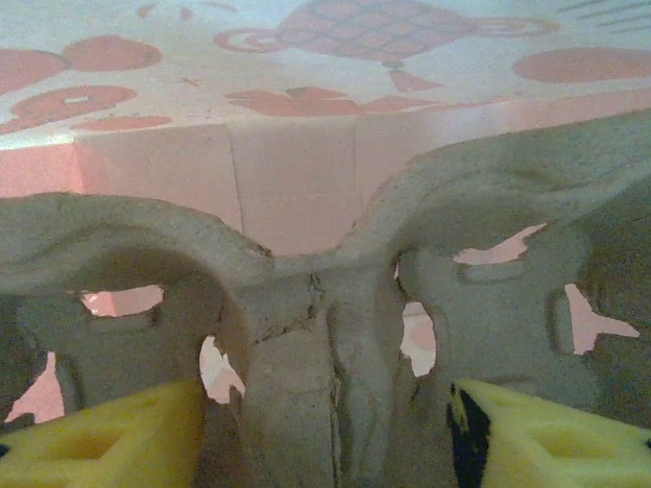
(1) For this image, determine the depth of the spot at pixel [564, 355]. Answer in a sentence.
Solution: The spot at pixel [564, 355] sits about 3.7 inches away.
(2) For this image, determine the depth of the spot at pixel [577, 375]. Answer in a sentence.
Solution: The spot at pixel [577, 375] sits about 3.8 inches away.
(3) For this image, determine the depth of the spot at pixel [403, 188]. Answer in a sentence.
Solution: The spot at pixel [403, 188] sits about 2.7 inches away.
(4) For this image, determine the depth of the spot at pixel [377, 169]. Answer in a sentence.
Solution: The spot at pixel [377, 169] sits about 8.4 inches away.
(5) For this image, determine the depth of the spot at pixel [216, 479]. Answer in a sentence.
Solution: The spot at pixel [216, 479] sits about 3.4 inches away.
